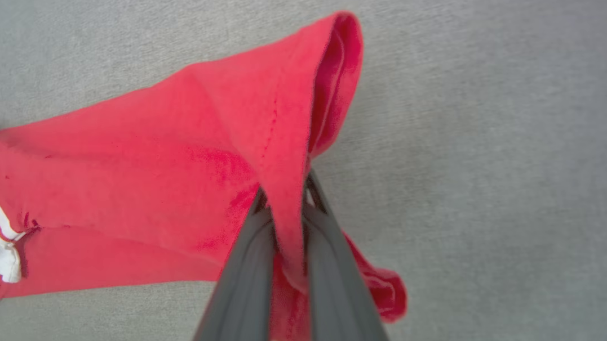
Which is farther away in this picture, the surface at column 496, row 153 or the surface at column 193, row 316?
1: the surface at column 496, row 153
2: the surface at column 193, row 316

2

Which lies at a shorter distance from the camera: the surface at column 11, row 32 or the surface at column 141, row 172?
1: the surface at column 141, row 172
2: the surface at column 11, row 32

1

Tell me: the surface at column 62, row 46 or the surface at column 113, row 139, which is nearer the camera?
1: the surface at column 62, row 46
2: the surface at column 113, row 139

2

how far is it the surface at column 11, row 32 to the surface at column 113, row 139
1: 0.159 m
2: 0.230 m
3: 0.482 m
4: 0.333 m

2

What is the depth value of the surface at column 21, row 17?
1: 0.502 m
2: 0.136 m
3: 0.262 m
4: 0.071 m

3

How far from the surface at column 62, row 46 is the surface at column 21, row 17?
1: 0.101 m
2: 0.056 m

1

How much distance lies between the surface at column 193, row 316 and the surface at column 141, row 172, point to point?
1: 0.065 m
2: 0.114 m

2

